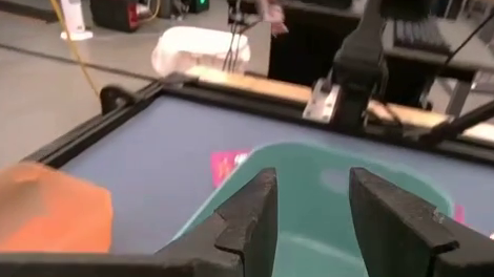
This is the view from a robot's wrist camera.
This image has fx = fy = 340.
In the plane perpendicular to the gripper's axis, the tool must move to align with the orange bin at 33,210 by 28cm to the left and 15cm down.
